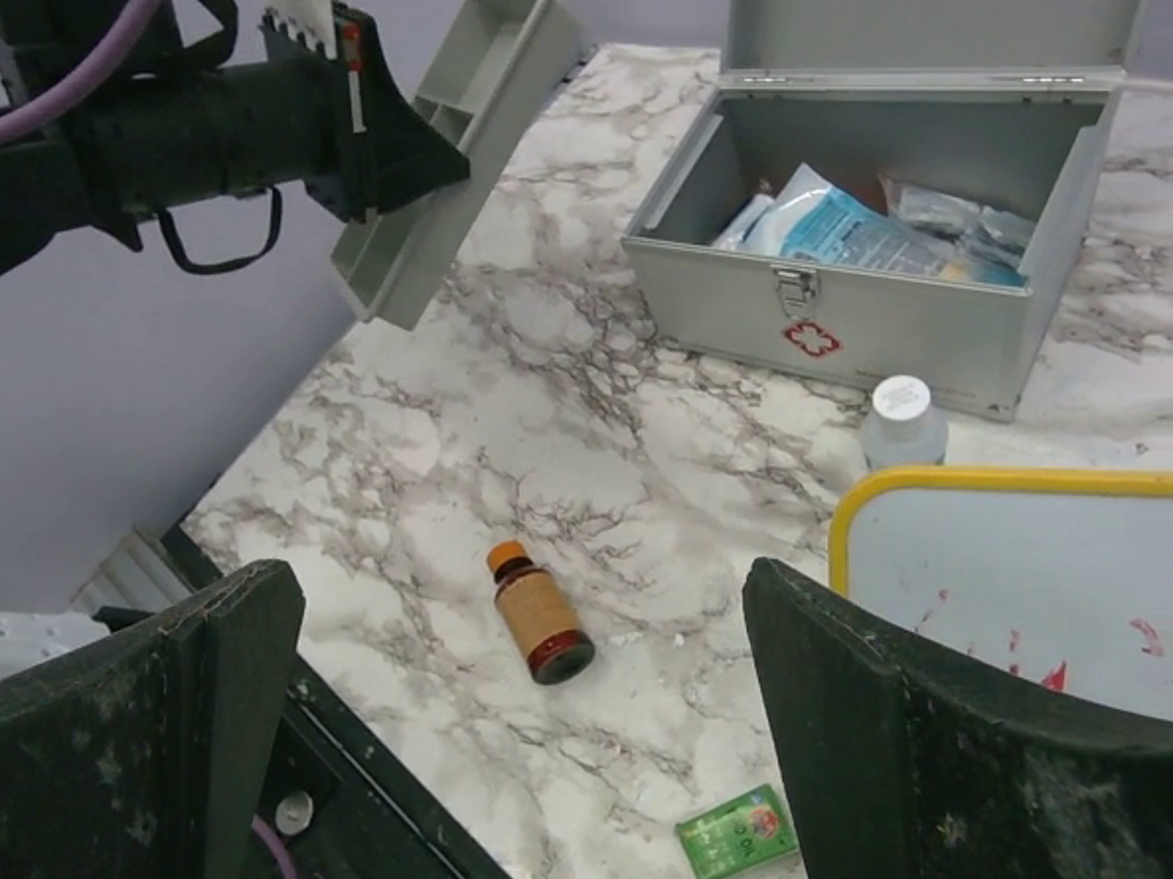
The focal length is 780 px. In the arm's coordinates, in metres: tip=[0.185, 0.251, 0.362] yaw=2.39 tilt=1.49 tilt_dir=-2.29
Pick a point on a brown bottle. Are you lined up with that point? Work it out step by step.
Brown bottle: pixel (544, 623)
Spot straight below the gripper: (789, 859)
Gap right in the image ≈ -0.121 m
Gap up in the image ≈ 0.139 m
Image right, in the arm's axes = (cos(yaw), sin(yaw)) = (cos(2.39), sin(2.39)) = (-0.731, 0.683)
Image up, in the arm's axes = (-sin(yaw), cos(yaw)) = (-0.683, -0.731)
Move = gap right × image right + gap up × image up = -0.121 × (-0.731, 0.683) + 0.139 × (-0.683, -0.731) = (-0.006, -0.184) m
New position = tip + move = (0.185, 0.251) + (-0.006, -0.184) = (0.179, 0.067) m
Distance to move = √((-0.006)² + (-0.184)²) = 0.184 m
Lined up (within 0.02 m)? 0.184 ≥ 0.02, so no
